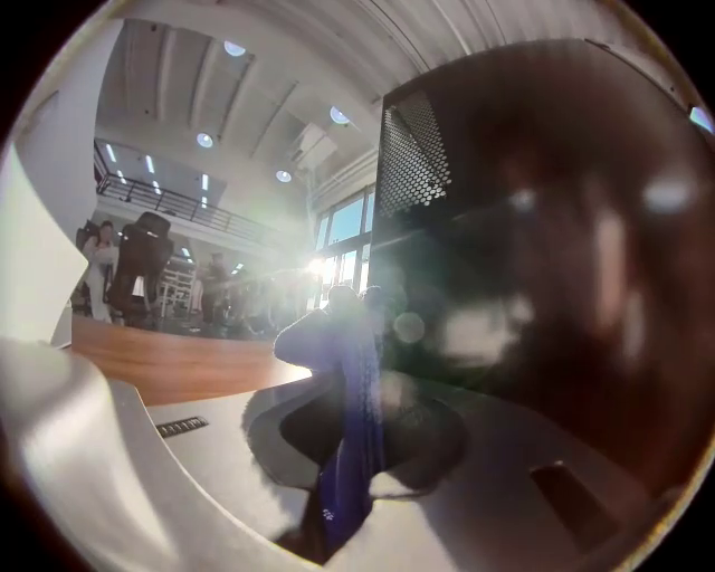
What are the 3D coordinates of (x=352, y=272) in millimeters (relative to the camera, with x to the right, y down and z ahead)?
(-281, -438, 4425)

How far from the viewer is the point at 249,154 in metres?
4.571

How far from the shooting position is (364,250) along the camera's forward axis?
428.4cm

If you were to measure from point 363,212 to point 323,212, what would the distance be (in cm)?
260.9

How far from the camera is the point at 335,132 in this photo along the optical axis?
3.663m

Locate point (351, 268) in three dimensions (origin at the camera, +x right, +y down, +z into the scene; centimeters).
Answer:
(-31.6, -53.4, 448.5)

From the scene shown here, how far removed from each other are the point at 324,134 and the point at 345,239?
3.049 metres

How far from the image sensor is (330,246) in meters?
5.364

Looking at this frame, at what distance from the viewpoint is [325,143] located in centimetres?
383.3

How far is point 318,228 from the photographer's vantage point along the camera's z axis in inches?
254.04

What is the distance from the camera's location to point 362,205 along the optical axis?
4.792 meters

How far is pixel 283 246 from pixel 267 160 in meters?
3.338

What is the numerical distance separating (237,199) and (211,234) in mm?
1552

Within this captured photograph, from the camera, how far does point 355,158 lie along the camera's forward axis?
4.168m

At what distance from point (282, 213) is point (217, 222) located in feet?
7.831

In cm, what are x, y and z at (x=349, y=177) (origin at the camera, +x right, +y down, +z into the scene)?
(-42.8, -340.7, 458.5)

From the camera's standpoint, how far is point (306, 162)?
14.870 feet
